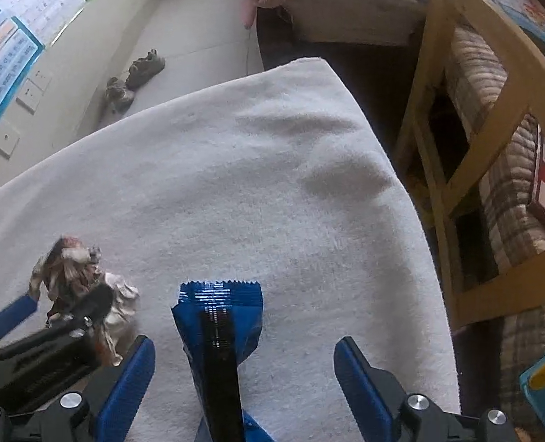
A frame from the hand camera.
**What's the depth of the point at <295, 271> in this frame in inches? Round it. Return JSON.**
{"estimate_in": 7}

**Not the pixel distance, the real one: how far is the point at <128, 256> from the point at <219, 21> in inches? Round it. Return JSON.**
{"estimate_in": 52}

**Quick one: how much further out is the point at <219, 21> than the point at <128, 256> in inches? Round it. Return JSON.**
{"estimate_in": 36}

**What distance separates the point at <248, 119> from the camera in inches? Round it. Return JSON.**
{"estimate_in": 10}

